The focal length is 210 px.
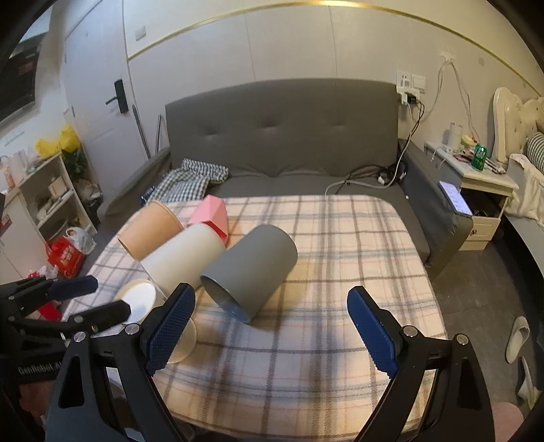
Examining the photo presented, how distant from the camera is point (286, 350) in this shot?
7.41 inches

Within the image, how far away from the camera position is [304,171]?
36.20 inches

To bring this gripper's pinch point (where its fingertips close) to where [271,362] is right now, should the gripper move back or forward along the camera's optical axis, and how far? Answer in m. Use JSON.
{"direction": "forward", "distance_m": 0.050}

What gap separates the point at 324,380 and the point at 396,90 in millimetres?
1013

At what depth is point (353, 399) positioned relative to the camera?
0.135m

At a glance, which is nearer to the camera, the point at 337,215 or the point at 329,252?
the point at 329,252

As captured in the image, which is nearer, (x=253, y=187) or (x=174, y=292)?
(x=174, y=292)

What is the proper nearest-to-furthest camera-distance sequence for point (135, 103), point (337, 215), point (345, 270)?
point (345, 270), point (337, 215), point (135, 103)

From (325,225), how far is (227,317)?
0.679 ft

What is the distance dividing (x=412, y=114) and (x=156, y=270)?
1163mm

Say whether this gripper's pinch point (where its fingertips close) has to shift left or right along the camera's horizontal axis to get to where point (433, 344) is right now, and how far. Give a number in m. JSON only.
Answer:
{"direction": "right", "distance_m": 0.063}

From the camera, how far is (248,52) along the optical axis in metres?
0.731

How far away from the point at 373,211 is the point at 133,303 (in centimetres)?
38.1

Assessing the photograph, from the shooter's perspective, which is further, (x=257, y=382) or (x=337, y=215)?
(x=337, y=215)

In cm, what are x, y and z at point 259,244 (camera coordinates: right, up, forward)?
(-1.3, -1.7, 22.2)

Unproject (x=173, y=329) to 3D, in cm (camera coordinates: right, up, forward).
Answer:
(-4.5, -4.7, 8.1)

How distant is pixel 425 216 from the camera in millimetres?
580

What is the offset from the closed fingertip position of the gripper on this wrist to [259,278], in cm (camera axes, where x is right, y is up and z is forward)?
(-1.3, -1.2, 7.1)

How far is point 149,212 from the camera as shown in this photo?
28.0 centimetres

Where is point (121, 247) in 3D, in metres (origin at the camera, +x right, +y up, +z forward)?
(-0.307, -0.037, 0.348)

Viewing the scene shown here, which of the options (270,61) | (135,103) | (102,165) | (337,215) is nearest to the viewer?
(337,215)

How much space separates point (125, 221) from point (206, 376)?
34.28 inches

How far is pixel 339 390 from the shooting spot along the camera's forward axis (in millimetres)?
145

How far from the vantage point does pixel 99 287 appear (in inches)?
10.47

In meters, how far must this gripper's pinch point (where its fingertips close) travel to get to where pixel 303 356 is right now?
0.109

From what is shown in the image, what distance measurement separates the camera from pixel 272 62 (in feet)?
2.468

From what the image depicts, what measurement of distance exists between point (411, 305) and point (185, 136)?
112.3 cm
